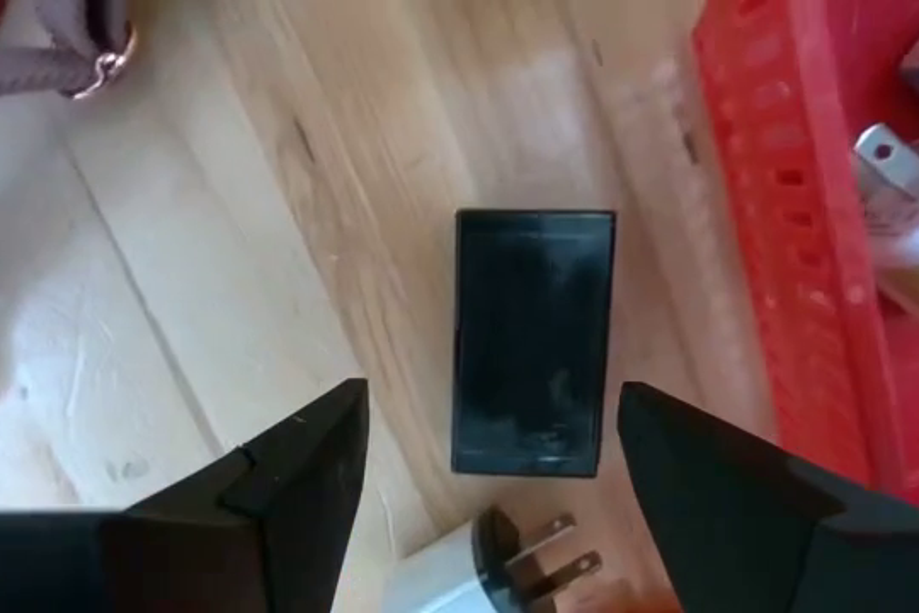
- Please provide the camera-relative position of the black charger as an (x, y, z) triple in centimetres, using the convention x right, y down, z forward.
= (2.0, -1.2, 11.9)
